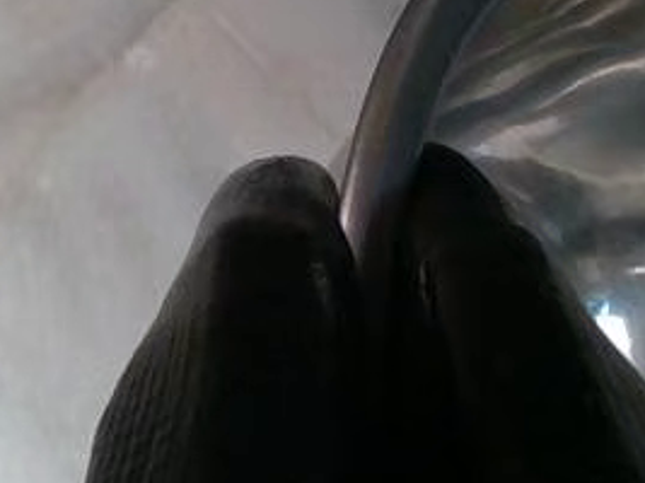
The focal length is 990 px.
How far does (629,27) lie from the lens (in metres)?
0.148

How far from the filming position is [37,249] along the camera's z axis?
0.692 meters

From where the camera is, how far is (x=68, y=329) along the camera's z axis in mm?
692

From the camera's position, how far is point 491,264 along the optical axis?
0.240ft

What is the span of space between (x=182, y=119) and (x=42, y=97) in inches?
4.09

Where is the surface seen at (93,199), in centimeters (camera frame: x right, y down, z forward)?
(-16.3, -3.0, 69.0)

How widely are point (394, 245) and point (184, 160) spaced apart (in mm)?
615

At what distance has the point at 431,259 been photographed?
0.249 ft

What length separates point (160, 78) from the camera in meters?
0.686

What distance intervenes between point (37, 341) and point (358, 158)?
25.38 inches

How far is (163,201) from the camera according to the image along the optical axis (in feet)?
2.255

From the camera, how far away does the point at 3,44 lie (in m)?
0.692

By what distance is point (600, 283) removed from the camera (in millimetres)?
169

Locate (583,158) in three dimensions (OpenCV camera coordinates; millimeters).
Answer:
(42, -14, 160)

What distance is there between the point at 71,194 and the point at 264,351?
2.140 feet

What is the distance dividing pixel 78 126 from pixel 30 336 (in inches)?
5.97

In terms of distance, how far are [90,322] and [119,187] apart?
0.316 feet

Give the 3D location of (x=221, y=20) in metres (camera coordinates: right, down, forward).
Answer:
(-0.072, -0.157, 0.685)
